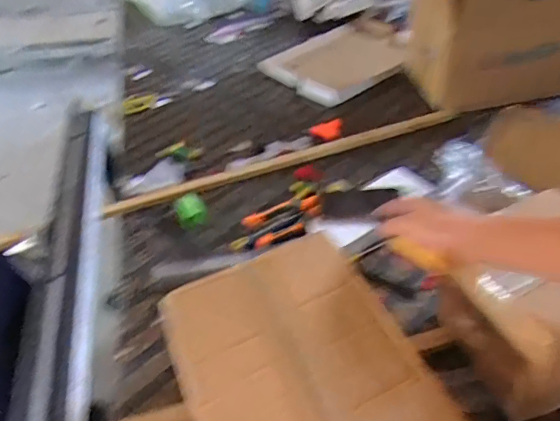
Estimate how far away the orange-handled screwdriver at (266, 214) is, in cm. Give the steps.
Opposite edges: (241, 224), (319, 197)
True size across the view: about 15.6 cm
Apparent size = sqrt((319 - 241)^2 + (224 - 197)^2) = 83 px
Focal length: about 460 px
Depth = focal length * true size / apparent size = 460 * 15.6 / 83 = 86.5 cm
